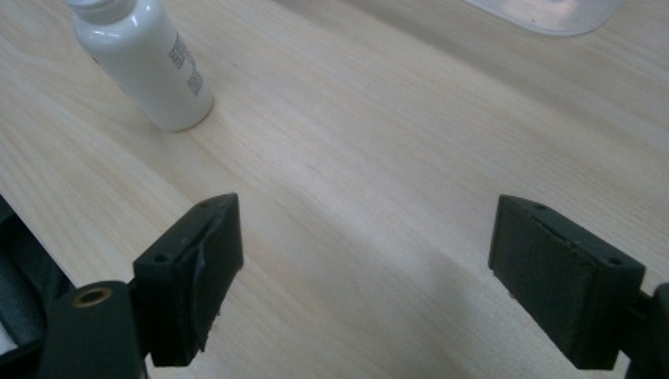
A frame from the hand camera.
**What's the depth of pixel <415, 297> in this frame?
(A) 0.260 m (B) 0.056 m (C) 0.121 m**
(C) 0.121 m

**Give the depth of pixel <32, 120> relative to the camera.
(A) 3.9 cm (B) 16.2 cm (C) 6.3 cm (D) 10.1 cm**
(B) 16.2 cm

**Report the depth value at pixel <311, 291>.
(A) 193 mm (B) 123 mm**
(B) 123 mm

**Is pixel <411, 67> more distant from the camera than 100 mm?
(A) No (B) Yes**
(B) Yes

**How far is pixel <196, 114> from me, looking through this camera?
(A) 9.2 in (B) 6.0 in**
(B) 6.0 in

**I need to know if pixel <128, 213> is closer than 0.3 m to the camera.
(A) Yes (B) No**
(A) Yes

